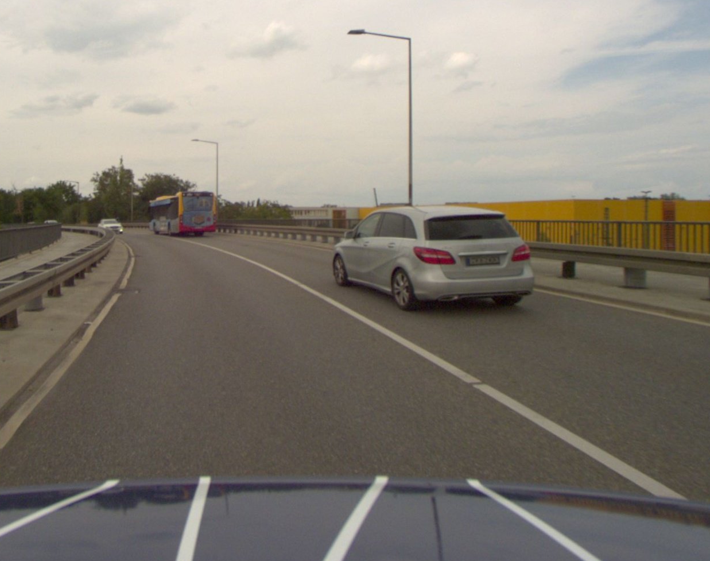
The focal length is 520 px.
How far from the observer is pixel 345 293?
10.6m

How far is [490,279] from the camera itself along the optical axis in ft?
22.6

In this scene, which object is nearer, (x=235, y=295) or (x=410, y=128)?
(x=235, y=295)

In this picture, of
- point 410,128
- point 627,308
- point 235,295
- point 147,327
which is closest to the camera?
point 147,327

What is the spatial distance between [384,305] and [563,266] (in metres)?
3.06

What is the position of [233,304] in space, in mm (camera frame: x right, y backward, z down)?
(-2217, -9416, 471)

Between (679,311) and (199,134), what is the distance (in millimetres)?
42506

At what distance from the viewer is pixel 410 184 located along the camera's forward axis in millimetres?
22542

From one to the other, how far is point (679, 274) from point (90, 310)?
28.9 ft

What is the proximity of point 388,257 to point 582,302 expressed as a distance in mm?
2456

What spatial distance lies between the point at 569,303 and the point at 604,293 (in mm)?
3481

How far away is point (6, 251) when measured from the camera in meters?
13.4

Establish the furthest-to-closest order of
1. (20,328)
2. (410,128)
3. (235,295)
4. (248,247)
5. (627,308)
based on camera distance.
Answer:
(248,247), (410,128), (235,295), (627,308), (20,328)

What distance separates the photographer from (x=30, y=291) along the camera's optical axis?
6.99 meters

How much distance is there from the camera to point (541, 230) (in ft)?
24.0

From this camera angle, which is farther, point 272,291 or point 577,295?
point 272,291

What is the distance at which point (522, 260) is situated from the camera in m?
7.01

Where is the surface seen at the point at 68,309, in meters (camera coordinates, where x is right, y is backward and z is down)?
(-4.76, -7.99, 0.58)

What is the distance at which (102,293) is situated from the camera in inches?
393

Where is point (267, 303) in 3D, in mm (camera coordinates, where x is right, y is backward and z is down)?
(-1625, -9566, 441)

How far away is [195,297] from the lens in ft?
33.0

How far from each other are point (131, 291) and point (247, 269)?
4.74 meters
